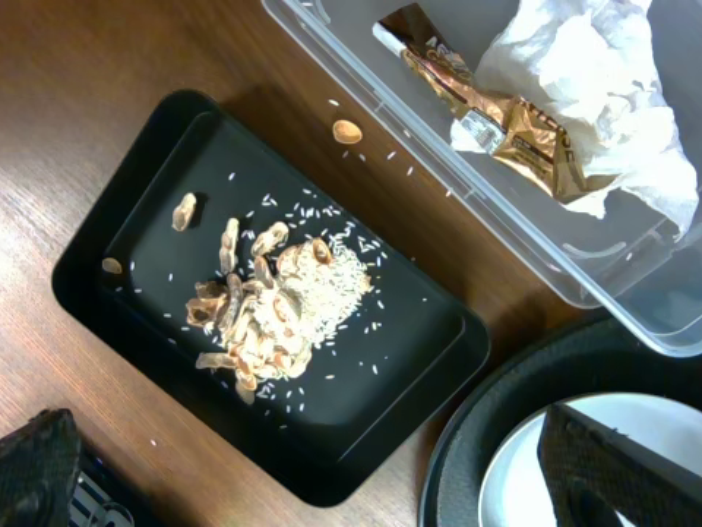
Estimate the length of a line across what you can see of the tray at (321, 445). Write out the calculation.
Physical size ≈ 27.3 cm
Edge pixels: (111, 183), (413, 428)
Apparent size = √((413 − 111)² + (428 − 183)²) = 389 px
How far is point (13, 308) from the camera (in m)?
0.399
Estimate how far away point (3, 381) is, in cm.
41.5
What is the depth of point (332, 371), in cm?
36.7
